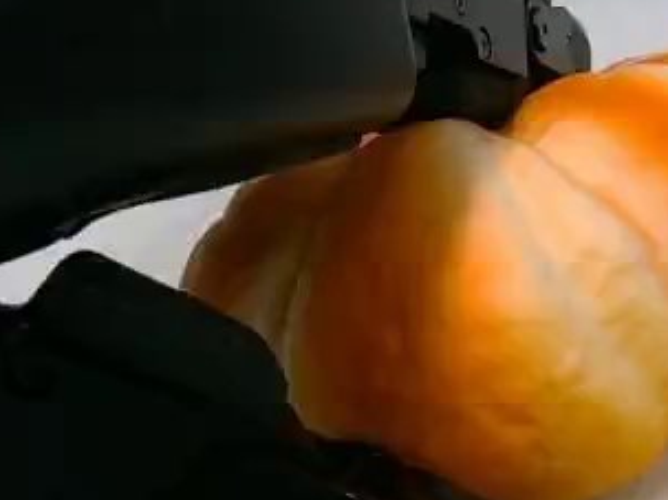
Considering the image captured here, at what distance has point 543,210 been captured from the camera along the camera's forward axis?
102mm

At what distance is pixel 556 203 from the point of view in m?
0.103

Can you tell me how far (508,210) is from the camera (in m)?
0.102

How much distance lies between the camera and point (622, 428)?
0.099 metres

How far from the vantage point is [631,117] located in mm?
111

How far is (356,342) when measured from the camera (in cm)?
10.5

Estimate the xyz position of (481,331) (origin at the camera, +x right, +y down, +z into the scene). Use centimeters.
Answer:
(1.7, 0.9, 9.7)

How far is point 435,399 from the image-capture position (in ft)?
0.327

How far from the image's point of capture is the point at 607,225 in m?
0.102

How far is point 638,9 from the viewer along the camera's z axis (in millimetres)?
186
